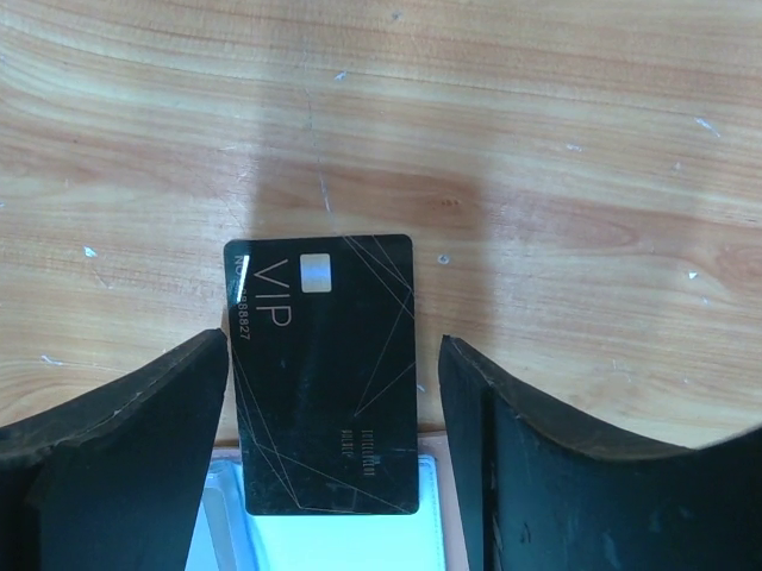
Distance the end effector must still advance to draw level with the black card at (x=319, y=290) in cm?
1.0
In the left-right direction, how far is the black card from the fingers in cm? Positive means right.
-0.3
